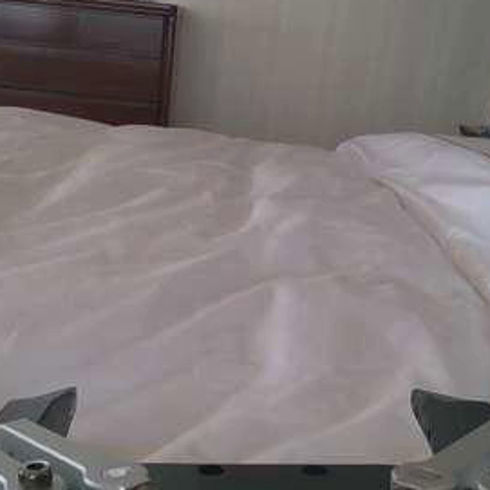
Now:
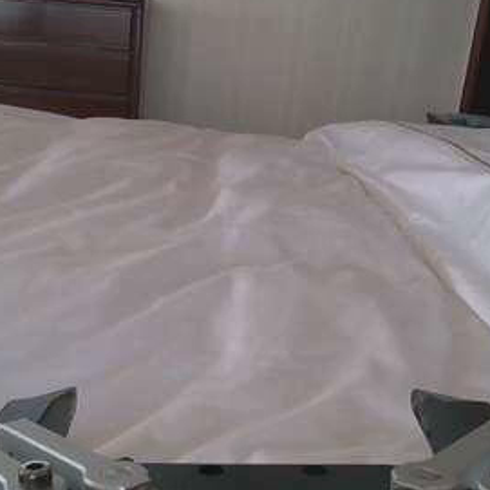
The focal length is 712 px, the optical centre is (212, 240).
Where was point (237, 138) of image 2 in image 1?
[271, 148]
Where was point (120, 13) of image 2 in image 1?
[152, 21]
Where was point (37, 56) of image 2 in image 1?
[69, 63]
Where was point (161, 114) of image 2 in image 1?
[193, 123]
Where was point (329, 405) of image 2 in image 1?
[376, 421]
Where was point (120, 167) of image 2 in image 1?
[156, 175]
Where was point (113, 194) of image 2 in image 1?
[150, 202]
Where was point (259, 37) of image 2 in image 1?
[290, 46]
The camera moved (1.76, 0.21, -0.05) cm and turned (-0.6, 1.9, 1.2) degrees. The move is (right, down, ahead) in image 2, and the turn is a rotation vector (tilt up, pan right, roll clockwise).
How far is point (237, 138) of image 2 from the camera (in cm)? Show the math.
Match in image 1: (271, 148)
Lens distortion: small
Corrected for the turn = (271, 148) rotated by (0.6, -1.9, -1.2) degrees = (245, 140)
Parallax in x = 245 - 237 = 8 px, too small to triangulate
Estimated depth ≈ 148.9 cm
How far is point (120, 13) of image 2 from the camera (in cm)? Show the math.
Match in image 1: (152, 21)
Lens distortion: small
Corrected for the turn = (152, 21) rotated by (0.6, -1.9, -1.2) degrees = (123, 14)
Parallax in x = 123 - 120 = 3 px, too small to triangulate
Estimated depth ≈ 286.4 cm
